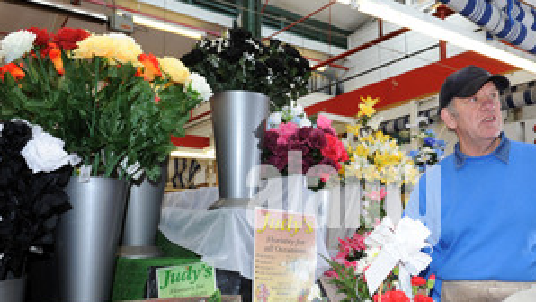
Give the 3D distance separating the elderly man at (495, 261) and the point at (121, 67). Use feet.
4.5 feet
So how far away from us is the black baseball cap at (468, 83) in this picture (feet)?
7.6 feet
From where the camera sits, does the blue sweater at (499, 214) lie nearer than the flower bouquet at (89, 96)?
No
The blue sweater at (499, 214) is how far from the black baseball cap at (468, 83) (feet)?
1.7 feet
How far does the elderly man at (495, 261) lie from the point of view of this shot (feet)?
7.0 feet
Give me the difference in range between the point at (472, 281) and the point at (121, 67), the first being farther. Use feet.
1.0 feet
I want to know how far the black flower arrangement at (250, 67) is from the camera. Use feet.
7.5 feet
If you measured straight from the black flower arrangement at (250, 67) to the flower bouquet at (89, 96) with a ruler, what would you get (feet)?
2.2 feet
